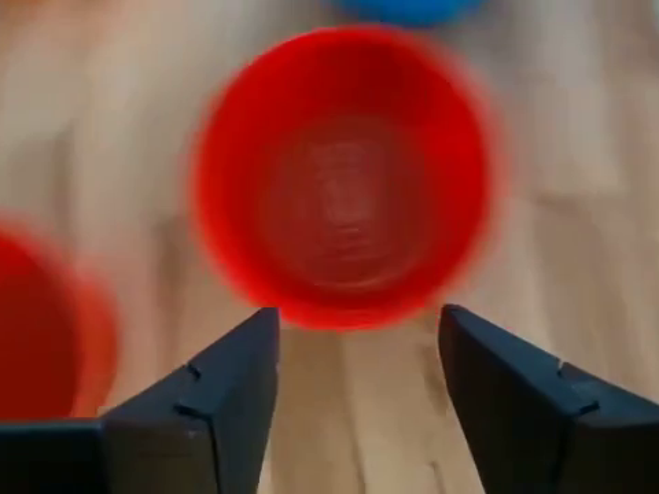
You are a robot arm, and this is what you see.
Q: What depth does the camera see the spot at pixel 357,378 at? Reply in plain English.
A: It's 20 cm away.
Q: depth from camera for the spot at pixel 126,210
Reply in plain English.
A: Approximately 22 cm.
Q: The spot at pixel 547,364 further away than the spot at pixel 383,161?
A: No
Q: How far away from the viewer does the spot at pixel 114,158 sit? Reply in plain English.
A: The depth is 23 cm.
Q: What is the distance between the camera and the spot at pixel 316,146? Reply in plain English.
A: Depth: 21 cm.
